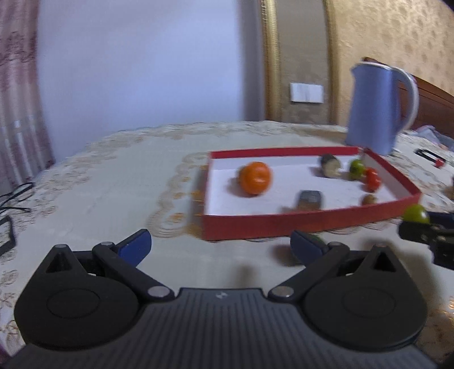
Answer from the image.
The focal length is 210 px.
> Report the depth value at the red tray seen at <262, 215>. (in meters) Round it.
0.20 m
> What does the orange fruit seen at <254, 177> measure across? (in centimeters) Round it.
5 cm
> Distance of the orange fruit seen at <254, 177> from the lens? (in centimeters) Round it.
28 cm
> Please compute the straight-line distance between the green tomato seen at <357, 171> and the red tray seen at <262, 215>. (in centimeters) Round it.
22 cm
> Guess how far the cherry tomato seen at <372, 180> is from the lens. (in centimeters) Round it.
28 cm
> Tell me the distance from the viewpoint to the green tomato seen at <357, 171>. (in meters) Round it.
0.31 m
